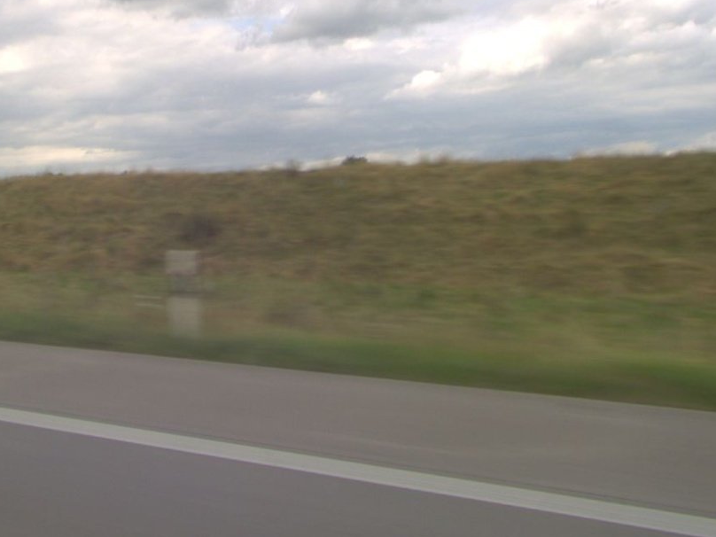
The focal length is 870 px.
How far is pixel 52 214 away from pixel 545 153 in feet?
64.8

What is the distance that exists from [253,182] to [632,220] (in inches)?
556

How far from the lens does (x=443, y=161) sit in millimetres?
34035

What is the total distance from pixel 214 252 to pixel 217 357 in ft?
72.2

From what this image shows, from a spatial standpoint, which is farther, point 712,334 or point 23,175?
point 23,175

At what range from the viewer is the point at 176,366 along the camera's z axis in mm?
8311

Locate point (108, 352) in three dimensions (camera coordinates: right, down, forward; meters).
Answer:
(-2.65, 0.87, 9.04)

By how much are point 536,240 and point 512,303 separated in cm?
575

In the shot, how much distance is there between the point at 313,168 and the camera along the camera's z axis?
3538 centimetres

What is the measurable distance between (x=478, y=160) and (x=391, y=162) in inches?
150

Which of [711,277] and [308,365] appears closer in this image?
[308,365]

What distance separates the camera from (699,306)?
23104 mm

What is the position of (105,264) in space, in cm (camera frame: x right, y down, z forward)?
(-909, -9, 3052)

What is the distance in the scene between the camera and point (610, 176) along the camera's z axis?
3094cm

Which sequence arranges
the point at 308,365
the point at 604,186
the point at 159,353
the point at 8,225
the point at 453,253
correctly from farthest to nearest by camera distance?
1. the point at 8,225
2. the point at 604,186
3. the point at 453,253
4. the point at 159,353
5. the point at 308,365

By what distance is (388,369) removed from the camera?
27.0 feet

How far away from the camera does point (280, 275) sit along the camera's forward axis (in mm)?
28255

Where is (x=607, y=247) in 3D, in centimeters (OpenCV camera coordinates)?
(702, -65, 2725)

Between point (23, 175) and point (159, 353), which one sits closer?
point (159, 353)

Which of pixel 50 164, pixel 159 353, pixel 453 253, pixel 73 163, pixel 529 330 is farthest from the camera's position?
pixel 50 164

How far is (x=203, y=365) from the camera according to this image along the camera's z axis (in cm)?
841

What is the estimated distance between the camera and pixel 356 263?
28.0 m

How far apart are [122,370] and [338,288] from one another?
16.5m
